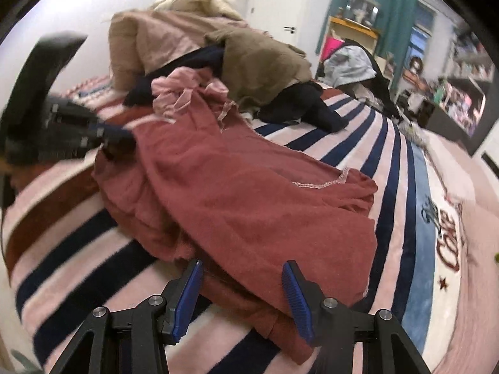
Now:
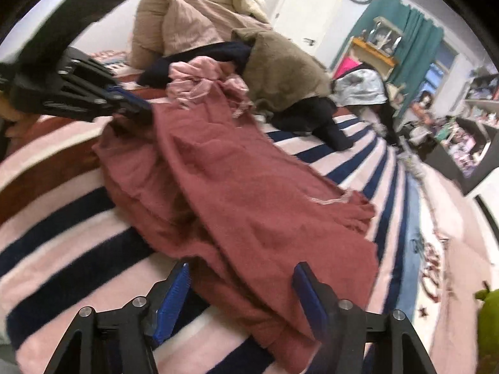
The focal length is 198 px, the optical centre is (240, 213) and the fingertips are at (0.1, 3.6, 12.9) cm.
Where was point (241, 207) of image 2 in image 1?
[221, 208]
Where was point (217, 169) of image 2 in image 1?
[195, 176]
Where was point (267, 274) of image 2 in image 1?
[254, 268]
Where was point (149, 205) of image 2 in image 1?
[143, 218]
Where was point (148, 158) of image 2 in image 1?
[137, 176]
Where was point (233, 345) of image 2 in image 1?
[238, 338]
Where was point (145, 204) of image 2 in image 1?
[140, 218]
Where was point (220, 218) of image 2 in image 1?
[201, 222]
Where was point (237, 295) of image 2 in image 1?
[229, 291]
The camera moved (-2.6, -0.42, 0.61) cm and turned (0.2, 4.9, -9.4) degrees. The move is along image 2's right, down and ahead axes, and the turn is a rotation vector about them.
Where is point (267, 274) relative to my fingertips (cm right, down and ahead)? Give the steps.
Same point in image 1: (254, 268)
Lens distortion: small
Without the rotation = (254, 268) rotated by (-0.2, -4.9, 9.4) degrees = (228, 269)
Shift in x = 228 - 267 = -39 px
Pixels from centre = 228 - 240 = -12 px
Depth = (focal length · move right - pixels from centre · move ahead) / shift = (198 · (-2.6) - (-12) · 0.61) / (-39) = (-514.8 - (-7.32)) / (-39) = -507.48 / (-39) = 13.0 cm
Right of the camera ≈ 1.9 cm
Down from the camera ≈ 4.1 cm
From the fingertips = (right, down, depth) - fingertips = (1.9, 4.1, 13.0) - (0.1, 3.6, 12.9) = (1.8, 0.5, 0.1) cm
Between the fingers? yes
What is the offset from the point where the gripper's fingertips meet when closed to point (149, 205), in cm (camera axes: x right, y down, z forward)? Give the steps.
Same point in image 1: (143, 218)
Lens distortion: too large to triangulate
Depth by eye ≈ 14.2 cm
Right of the camera ≈ -7.0 cm
Down from the camera ≈ -0.7 cm
From the fingertips = (right, down, depth) - fingertips = (-7.0, -0.7, 14.2) - (0.1, 3.6, 12.9) = (-7.1, -4.3, 1.3) cm
Between the fingers? no
